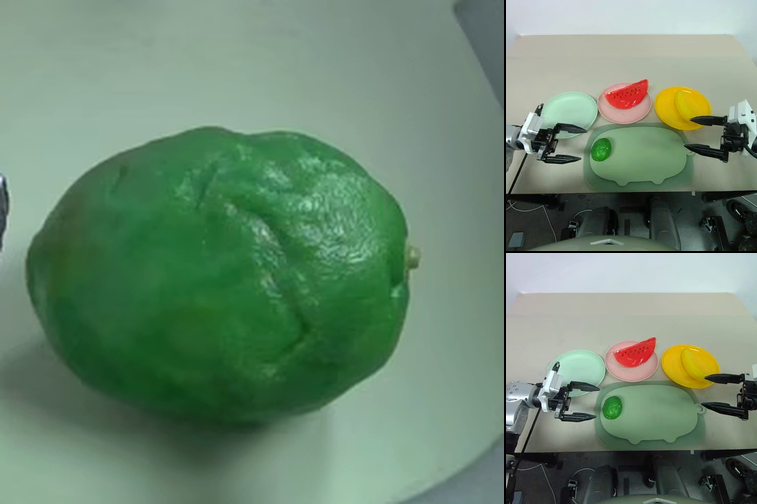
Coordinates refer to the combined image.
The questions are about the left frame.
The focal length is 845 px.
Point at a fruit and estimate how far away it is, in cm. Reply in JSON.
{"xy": [221, 272], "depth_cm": 13.4}
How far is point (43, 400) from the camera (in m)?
0.17
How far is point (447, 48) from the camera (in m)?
0.27
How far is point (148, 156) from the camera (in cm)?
14.9
